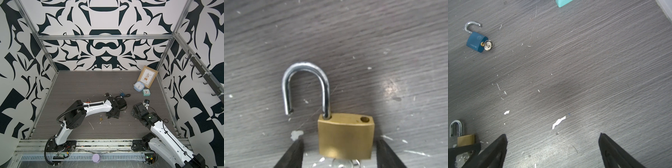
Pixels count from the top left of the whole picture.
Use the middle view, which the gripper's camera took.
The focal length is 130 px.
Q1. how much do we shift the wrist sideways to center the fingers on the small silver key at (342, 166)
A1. 4 mm to the right

